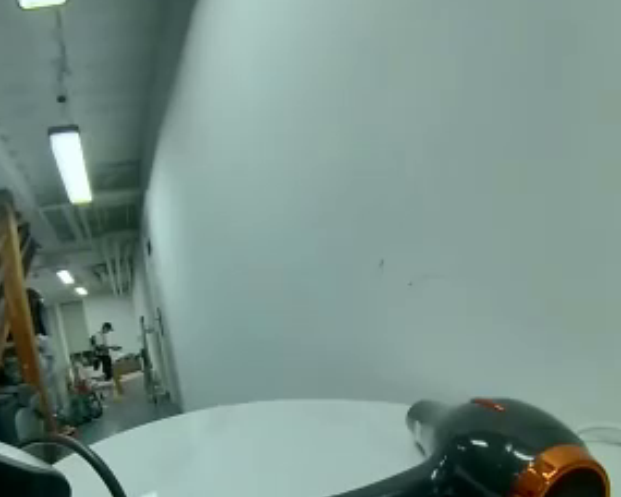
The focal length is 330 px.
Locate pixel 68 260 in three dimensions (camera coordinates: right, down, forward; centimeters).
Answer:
(-306.5, -4.9, 363.8)

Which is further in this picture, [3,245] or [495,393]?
[3,245]

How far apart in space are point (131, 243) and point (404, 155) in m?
4.129

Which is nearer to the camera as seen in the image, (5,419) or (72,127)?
(5,419)

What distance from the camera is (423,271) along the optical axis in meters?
0.537

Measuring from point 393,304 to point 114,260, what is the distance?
13.555 feet

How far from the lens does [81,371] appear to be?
128.73 inches

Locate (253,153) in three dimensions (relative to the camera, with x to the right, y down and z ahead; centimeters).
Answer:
(-16.2, -29.3, 104.9)

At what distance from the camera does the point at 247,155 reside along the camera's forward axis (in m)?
1.089

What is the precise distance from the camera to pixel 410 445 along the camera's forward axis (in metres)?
0.343

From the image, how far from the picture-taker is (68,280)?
3584mm

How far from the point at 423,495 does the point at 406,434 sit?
0.218 metres

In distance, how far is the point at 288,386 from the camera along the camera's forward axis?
3.048 ft

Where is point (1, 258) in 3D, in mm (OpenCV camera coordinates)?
(-2612, -140, 2154)

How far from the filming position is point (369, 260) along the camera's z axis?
0.643 metres

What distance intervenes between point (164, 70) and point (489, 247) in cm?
223.2

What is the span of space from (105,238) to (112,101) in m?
1.994

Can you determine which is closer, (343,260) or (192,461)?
(192,461)

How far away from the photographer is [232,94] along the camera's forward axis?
3.765 feet

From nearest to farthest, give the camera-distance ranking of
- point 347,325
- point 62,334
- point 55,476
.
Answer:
point 55,476 → point 347,325 → point 62,334

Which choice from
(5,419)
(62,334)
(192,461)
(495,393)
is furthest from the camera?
(62,334)

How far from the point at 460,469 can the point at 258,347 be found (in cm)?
100.6

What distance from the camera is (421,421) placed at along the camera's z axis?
30.3cm
